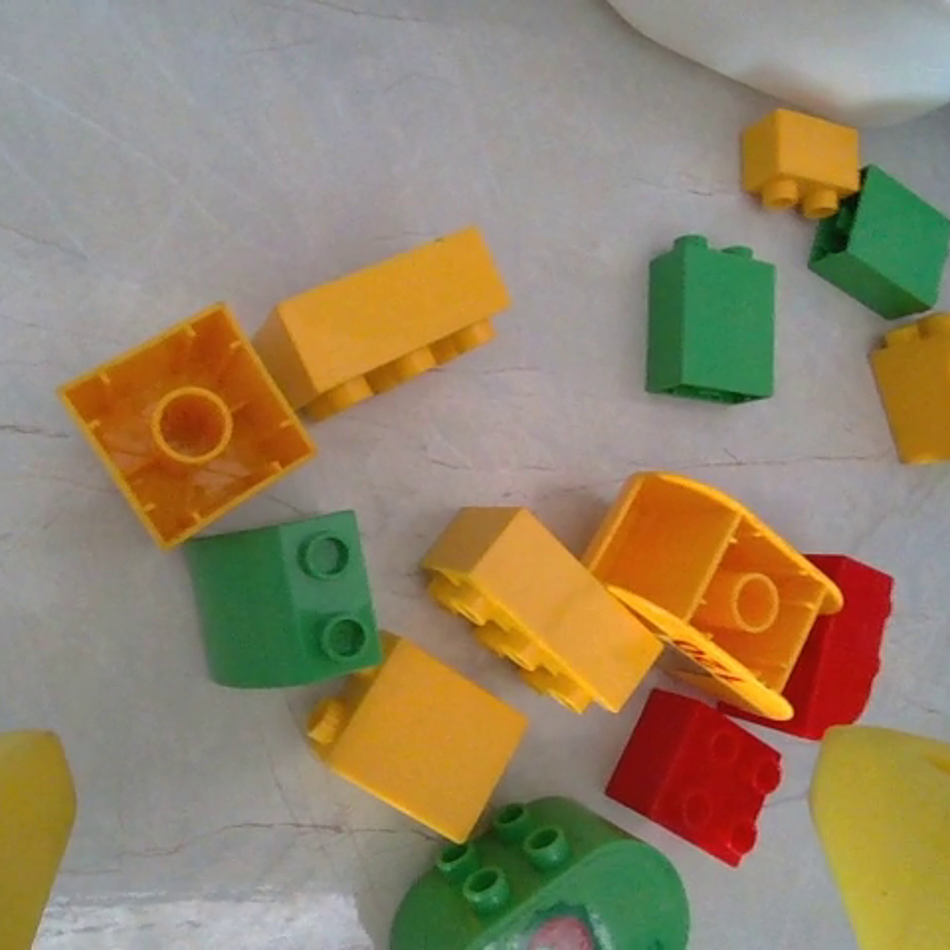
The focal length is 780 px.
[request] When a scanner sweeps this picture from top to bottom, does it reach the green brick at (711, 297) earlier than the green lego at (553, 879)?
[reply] Yes
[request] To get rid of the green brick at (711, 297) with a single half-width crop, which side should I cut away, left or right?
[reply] Right
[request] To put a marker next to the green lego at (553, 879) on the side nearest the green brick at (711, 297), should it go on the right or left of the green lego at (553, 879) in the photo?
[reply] Right
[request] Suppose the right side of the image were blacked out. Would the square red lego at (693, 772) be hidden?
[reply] Yes
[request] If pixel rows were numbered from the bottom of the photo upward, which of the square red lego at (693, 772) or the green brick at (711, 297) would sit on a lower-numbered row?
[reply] The square red lego
